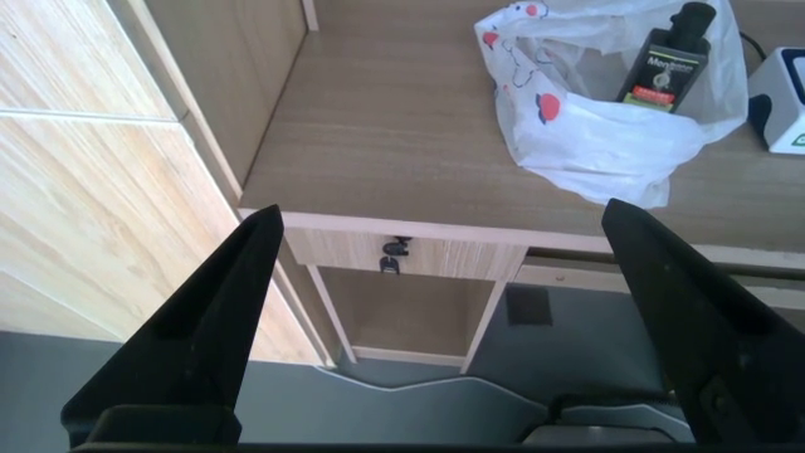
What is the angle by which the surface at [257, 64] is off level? 88 deg.
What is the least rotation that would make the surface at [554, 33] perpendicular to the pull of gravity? 81 deg.
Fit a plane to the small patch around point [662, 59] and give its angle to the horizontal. 88 deg.
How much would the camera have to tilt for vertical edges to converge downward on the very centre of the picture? 34 deg.
